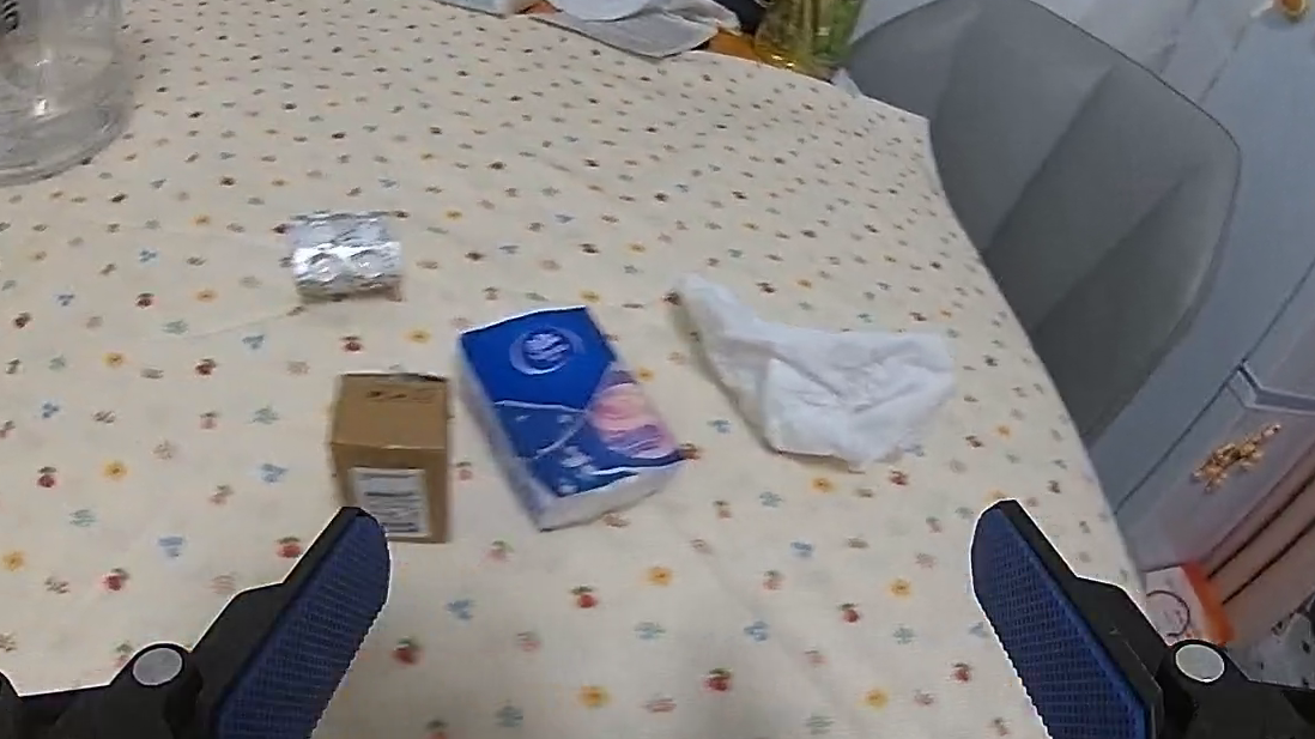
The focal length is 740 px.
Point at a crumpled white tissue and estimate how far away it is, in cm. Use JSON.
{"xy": [828, 385], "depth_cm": 26.5}
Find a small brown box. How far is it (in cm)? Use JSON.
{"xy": [393, 450], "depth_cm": 17.3}
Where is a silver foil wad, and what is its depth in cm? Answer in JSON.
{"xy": [345, 255], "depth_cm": 25.5}
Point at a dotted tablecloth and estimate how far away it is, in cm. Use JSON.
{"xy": [558, 738], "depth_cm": 16.8}
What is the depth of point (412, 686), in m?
0.167
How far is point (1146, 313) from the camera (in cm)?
56.8
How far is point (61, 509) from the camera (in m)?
0.158
